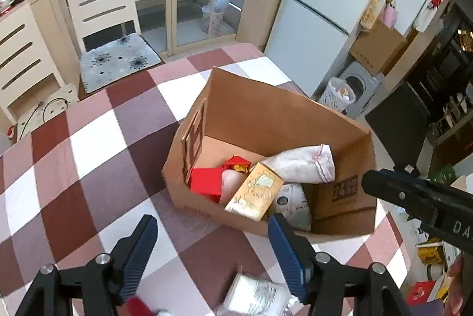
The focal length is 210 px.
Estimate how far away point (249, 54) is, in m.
0.501
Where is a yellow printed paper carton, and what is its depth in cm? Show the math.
Position in the image: (253, 195)
Endpoints: (241, 185), (270, 205)
Span in pixels = √((270 - 241)² + (205 - 185)²) = 35 px
Actual span ≈ 4.6 cm
Depth = focal length × actual span / span in pixels = 210 × 4.6 / 35 = 27.6 cm
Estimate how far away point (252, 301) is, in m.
0.240
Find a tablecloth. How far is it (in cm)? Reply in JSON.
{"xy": [91, 174], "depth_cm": 32.1}
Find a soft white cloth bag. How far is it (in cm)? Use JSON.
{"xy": [302, 165], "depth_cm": 28.1}
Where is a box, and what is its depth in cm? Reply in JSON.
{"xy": [272, 126], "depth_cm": 28.4}
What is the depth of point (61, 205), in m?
0.289
